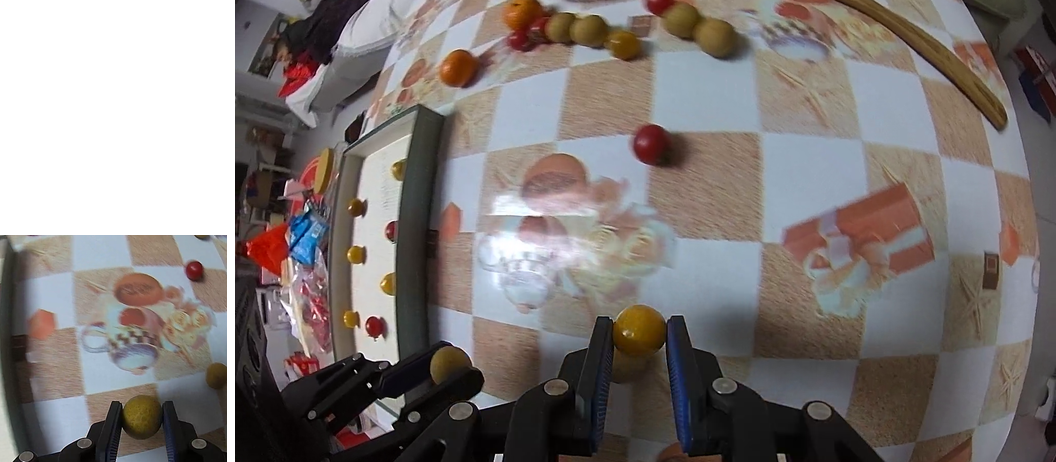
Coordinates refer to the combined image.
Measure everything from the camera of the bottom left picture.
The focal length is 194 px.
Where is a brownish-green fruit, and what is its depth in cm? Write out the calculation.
Pixel: (142, 417)
Opposite edges: (142, 394), (142, 439)
Size in the image = 439 - 394 = 45 px
True size ≈ 2.7 cm
Depth = focal length · true size / size in the image = 194 · 2.7 / 45 = 11.6 cm
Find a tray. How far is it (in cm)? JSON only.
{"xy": [7, 318], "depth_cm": 15.1}
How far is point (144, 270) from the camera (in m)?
0.20
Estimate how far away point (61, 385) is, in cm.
16.1
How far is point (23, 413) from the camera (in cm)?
14.7
